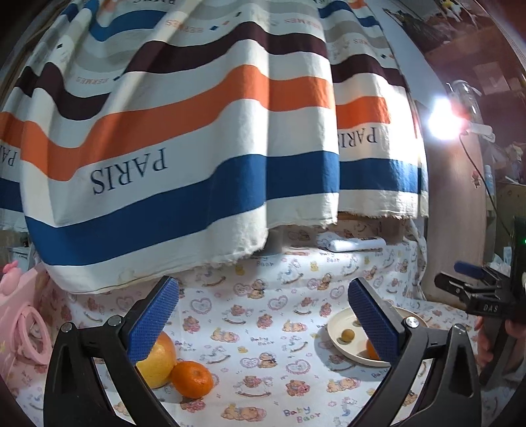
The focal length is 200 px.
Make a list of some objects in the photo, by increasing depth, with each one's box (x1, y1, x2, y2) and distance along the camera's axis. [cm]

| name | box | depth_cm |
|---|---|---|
| yellow grapefruit | [136, 332, 177, 389] | 15.3 |
| white plate | [327, 307, 427, 367] | 24.5 |
| small brown round fruit | [341, 329, 355, 343] | 27.6 |

